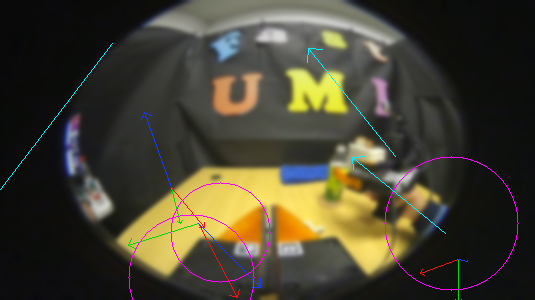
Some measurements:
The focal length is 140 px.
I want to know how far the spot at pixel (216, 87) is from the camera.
68.1 cm
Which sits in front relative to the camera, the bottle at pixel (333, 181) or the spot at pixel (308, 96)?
the bottle at pixel (333, 181)
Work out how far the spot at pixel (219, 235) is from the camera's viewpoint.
24.0 cm
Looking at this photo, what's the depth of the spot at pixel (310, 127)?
65.5 cm
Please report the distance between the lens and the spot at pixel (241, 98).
67.8 cm
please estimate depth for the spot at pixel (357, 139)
57.4 cm
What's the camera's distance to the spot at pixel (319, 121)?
64.5 cm
